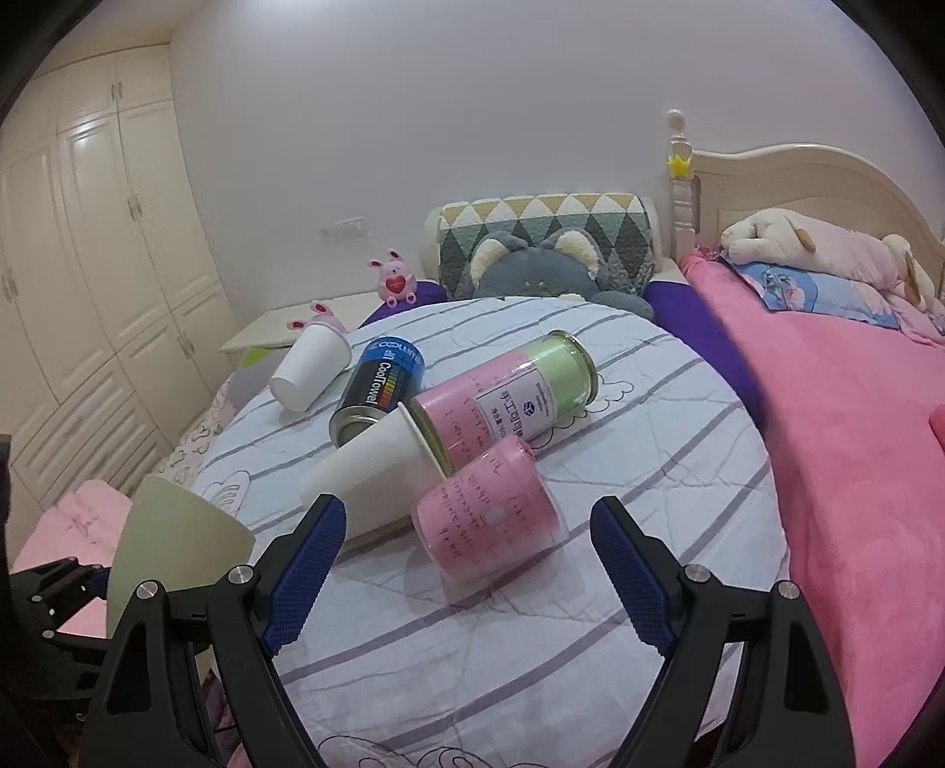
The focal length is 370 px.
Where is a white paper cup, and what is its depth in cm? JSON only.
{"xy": [372, 473], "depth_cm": 20.9}
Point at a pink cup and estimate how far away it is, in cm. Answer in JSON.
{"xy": [491, 514], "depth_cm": 17.2}
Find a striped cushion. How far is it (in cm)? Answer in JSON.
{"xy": [591, 591], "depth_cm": 17.4}
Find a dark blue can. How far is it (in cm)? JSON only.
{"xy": [378, 390], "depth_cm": 27.8}
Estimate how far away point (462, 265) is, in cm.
108.1
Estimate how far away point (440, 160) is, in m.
1.07
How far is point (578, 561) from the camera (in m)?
0.19
